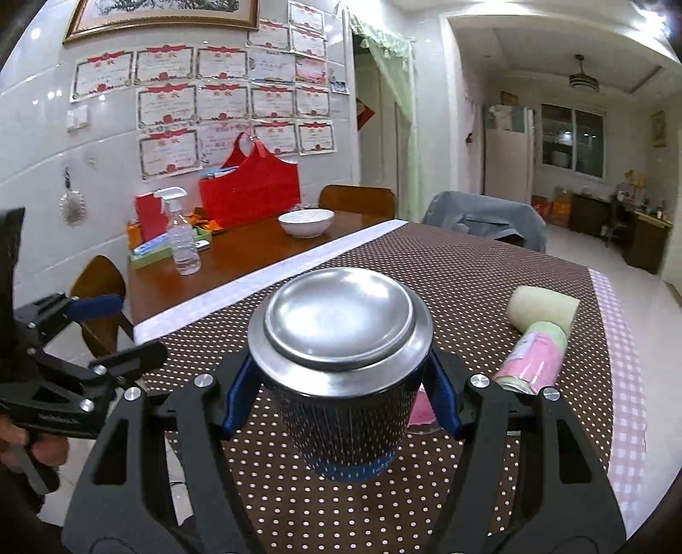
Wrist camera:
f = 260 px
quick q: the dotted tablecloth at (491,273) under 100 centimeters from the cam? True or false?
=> true
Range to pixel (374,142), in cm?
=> ~235.9 centimeters
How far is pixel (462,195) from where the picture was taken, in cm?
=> ~95.9 centimeters
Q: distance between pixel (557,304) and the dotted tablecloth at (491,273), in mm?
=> ~248 millimeters
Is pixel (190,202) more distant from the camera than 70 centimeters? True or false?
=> true
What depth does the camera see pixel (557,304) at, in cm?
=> ~25.6 centimeters
